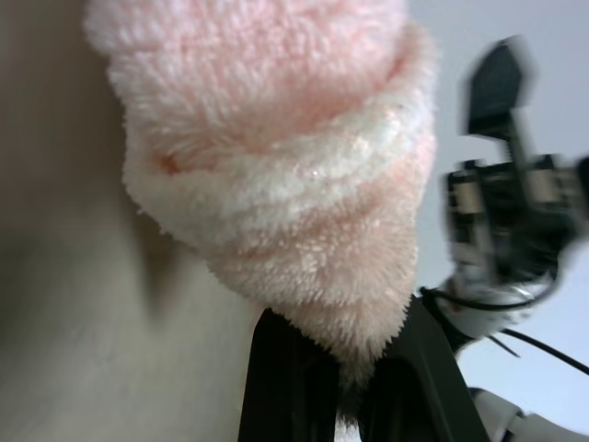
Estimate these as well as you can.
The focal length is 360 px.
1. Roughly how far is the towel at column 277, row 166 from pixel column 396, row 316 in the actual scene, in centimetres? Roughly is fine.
3
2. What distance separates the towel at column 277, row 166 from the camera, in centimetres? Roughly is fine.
5
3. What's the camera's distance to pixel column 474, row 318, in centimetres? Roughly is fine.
29
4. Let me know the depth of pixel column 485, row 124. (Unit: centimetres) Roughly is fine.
19
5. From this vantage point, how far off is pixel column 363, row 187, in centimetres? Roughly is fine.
6
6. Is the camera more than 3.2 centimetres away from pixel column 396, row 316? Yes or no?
yes
